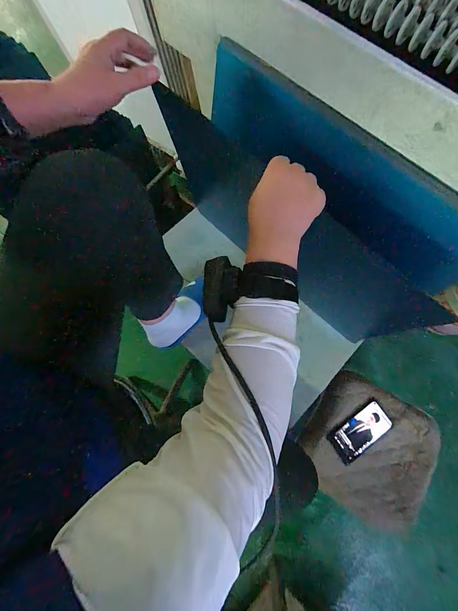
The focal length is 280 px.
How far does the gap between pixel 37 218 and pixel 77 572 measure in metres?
0.436

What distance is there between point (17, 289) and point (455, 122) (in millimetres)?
648

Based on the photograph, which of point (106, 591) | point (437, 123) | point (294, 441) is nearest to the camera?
point (106, 591)

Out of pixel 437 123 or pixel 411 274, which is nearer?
pixel 437 123

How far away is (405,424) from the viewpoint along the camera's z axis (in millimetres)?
711

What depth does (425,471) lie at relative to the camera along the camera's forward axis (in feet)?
2.238

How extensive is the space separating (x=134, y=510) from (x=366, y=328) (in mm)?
637

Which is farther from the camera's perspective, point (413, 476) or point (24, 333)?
point (413, 476)

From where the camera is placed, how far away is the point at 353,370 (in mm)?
743

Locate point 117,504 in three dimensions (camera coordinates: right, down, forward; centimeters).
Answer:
(-6.5, 11.8, 18.6)

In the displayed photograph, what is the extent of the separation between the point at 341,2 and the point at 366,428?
85.1 centimetres

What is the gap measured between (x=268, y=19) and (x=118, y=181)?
13.09 inches

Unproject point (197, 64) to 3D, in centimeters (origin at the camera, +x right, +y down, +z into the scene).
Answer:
(-6.5, -53.8, 58.0)

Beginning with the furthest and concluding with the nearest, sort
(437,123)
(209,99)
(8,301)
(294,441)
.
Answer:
(294,441) > (209,99) > (8,301) > (437,123)

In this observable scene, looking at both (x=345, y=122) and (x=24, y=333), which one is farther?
(x=24, y=333)

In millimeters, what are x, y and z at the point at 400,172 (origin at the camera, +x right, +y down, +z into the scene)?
(269, -208, 387)

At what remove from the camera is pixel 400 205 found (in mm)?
415

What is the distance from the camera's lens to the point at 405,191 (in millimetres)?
399

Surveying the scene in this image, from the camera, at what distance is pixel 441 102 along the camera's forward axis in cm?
28.1

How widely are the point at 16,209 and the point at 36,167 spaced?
7.0 centimetres

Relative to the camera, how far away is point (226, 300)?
314mm

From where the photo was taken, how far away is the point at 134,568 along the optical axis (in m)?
0.156

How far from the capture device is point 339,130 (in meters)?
0.417
